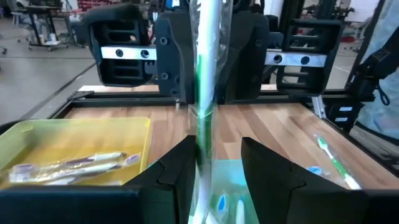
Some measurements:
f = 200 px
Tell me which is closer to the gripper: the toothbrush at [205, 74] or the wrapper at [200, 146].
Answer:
The wrapper.
